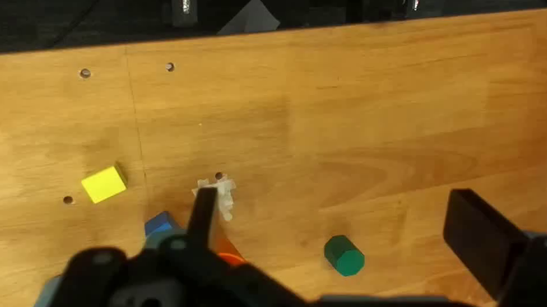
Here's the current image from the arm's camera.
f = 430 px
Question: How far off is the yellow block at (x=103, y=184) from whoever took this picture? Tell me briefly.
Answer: Seen from the camera, the yellow block at (x=103, y=184) lies at a depth of 0.407m.

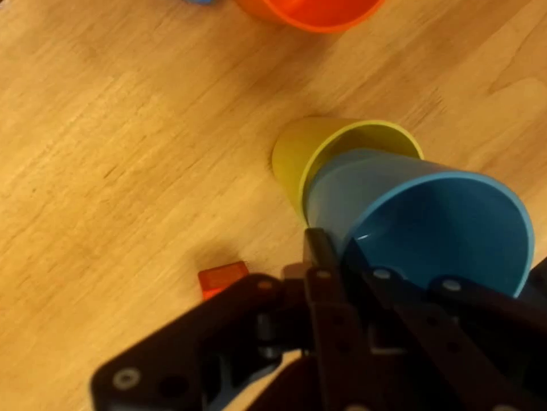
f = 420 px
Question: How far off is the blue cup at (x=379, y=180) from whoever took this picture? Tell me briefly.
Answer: Seen from the camera, the blue cup at (x=379, y=180) lies at a depth of 0.153m.

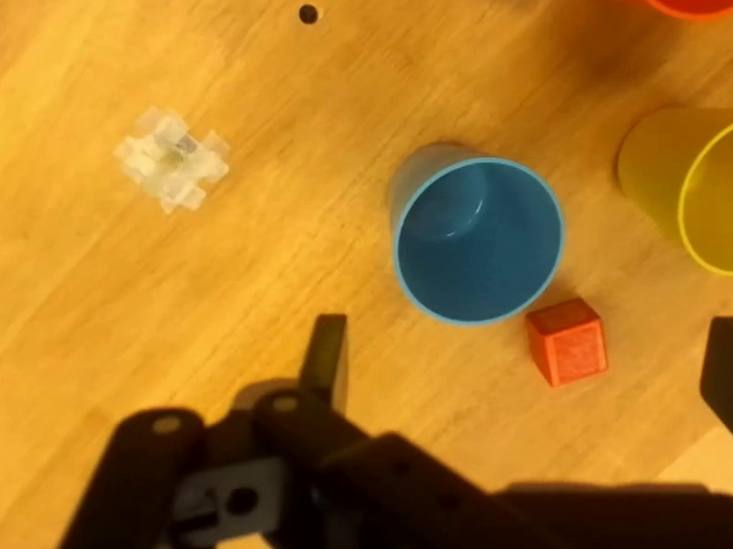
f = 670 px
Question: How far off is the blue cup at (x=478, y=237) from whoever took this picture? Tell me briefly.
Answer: Seen from the camera, the blue cup at (x=478, y=237) lies at a depth of 0.357m.

